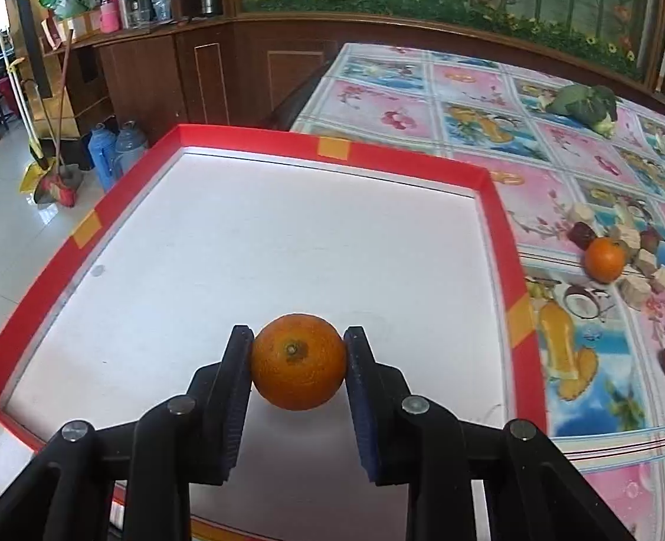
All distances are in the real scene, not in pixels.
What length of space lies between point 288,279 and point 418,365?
0.281ft

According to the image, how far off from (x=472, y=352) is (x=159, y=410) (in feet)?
0.525

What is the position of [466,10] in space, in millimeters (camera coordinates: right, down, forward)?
(530, -946, 1037)

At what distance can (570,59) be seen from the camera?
0.988 metres

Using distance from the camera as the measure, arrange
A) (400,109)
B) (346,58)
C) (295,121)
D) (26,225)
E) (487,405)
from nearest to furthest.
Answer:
(487,405) → (295,121) → (400,109) → (346,58) → (26,225)

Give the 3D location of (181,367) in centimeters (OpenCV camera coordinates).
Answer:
(-7.2, 4.8, 16.1)

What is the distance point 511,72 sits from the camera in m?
0.520

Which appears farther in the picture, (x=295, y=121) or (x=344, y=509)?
(x=295, y=121)

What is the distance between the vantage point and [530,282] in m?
0.226

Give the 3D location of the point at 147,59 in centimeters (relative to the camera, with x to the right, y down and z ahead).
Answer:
(-72.6, -83.1, 113.3)

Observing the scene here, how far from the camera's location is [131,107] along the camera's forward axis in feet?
4.302

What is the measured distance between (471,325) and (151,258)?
0.635 ft

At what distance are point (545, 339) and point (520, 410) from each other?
0.209 feet

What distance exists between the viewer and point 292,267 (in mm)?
211

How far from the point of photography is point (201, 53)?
46.00 inches

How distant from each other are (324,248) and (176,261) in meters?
0.091

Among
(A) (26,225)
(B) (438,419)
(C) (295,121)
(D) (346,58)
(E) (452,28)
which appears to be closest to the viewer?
(B) (438,419)

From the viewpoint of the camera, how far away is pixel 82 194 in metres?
1.527

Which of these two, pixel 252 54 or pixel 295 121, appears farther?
pixel 252 54

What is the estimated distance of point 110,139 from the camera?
1.286 meters

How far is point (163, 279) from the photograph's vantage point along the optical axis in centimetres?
19.5

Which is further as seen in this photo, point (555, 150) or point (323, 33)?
point (323, 33)

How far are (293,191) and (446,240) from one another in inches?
4.54
